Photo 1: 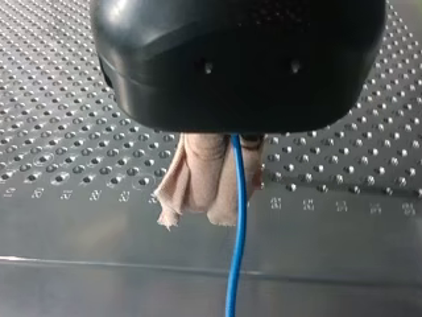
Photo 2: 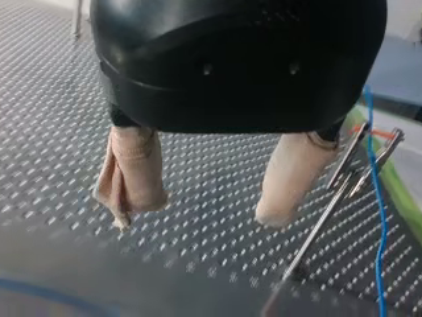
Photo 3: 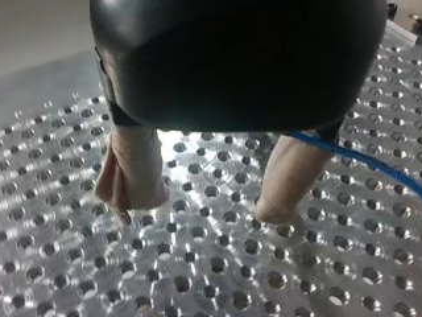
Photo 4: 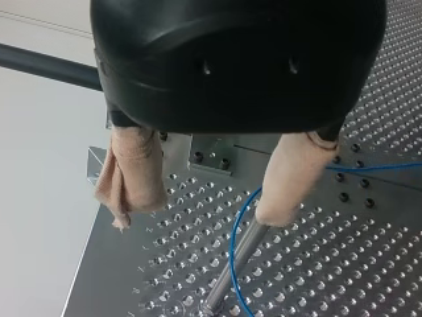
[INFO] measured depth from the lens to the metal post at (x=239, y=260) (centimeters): 25.9
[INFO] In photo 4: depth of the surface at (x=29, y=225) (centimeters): 99.8
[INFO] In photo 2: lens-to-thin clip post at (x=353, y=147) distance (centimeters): 31.5
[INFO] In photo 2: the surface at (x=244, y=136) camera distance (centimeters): 61.4
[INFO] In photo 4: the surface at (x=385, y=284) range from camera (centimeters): 38.8
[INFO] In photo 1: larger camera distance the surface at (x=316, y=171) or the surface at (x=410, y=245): surface at (x=316, y=171)
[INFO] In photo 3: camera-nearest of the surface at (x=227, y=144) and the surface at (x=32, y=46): surface at (x=227, y=144)
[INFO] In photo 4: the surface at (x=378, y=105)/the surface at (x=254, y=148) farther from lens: surface at (x=378, y=105)
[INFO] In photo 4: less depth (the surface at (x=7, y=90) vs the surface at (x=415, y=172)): surface at (x=415, y=172)
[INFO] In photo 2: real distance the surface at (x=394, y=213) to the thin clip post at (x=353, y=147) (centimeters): 30.1
